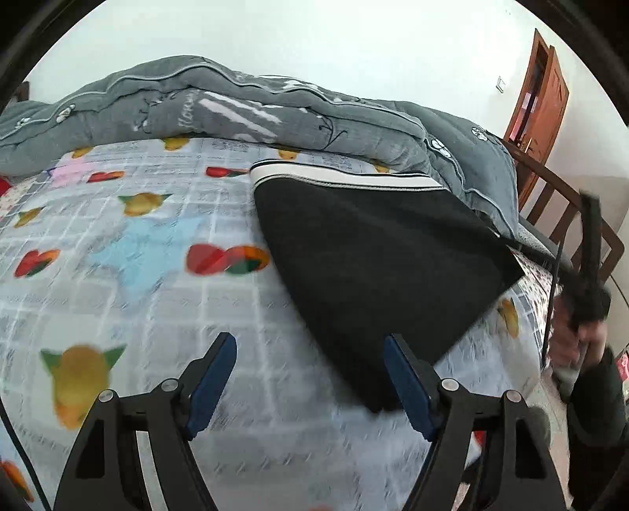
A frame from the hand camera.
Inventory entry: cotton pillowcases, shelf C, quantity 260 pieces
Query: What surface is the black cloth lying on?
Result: It is lying on a bed covered with a light sheet printed with colourful fruit.
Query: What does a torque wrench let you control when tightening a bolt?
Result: The amount of torque applied
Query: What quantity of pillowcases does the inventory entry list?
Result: 260 pieces
Query: Find how much deeper the spot at pixel (432, 148) is than the spot at pixel (377, 107) in this image. Report lengths in m. Roughly is fine. Format: JSON
Result: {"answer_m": 0.10}
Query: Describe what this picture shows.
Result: Two dark gripper jaws are in front of a piece of black fabric with a white striped edge on a bed, with a grey quilt heaped behind it and a hand holding a black device at the right.
Query: So how far away from us is the bed @ (165, 299) in this picture (m)? Roughly is fine. Format: JSON
Result: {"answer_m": 0.17}
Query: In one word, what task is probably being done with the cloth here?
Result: Folding
